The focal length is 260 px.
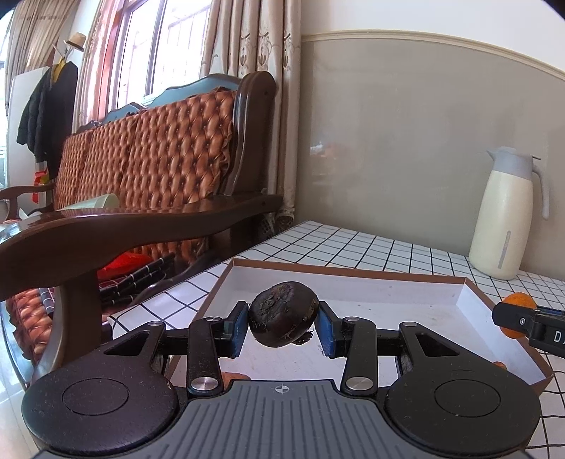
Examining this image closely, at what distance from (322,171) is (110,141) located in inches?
34.22

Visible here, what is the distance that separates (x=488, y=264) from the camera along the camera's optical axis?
417mm

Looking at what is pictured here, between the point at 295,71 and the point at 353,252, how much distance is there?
0.504m

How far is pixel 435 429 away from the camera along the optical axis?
0.039 m

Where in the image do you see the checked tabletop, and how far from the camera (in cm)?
(406, 252), 52.2 cm

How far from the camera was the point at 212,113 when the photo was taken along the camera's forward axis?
60.0 cm

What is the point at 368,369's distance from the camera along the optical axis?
66mm

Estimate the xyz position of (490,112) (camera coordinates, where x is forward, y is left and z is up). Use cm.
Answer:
(42.9, -50.2, 31.8)

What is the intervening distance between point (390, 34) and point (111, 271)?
92.0cm

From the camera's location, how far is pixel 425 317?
0.965 feet

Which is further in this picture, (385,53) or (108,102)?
(108,102)

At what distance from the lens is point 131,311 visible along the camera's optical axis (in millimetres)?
269

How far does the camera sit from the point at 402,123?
556 millimetres

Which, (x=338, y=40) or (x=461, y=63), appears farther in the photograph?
(x=338, y=40)

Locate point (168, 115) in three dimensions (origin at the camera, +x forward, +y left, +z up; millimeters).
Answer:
(680, 346, 389)

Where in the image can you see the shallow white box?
(353, 272)

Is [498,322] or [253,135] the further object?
[253,135]

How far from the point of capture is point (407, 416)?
45 mm

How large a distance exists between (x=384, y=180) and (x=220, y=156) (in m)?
0.406
